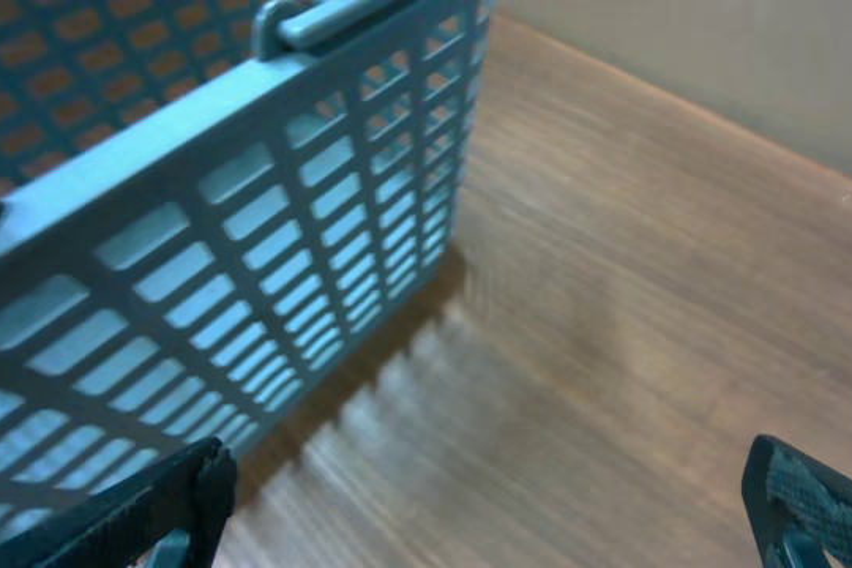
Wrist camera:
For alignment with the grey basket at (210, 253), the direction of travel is left.
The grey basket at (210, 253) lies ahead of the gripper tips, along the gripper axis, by 10.5 centimetres.
